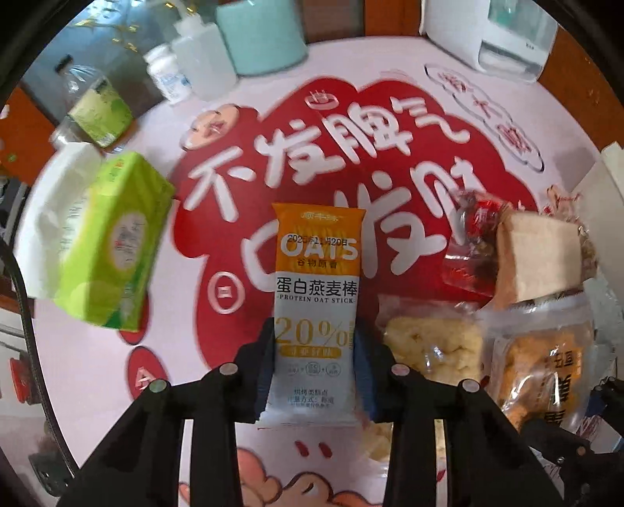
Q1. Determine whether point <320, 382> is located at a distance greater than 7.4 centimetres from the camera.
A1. Yep

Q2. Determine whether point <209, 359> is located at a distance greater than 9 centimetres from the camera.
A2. Yep

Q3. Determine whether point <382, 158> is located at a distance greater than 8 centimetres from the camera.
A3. Yep

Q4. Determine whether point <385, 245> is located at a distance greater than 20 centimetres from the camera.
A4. Nope

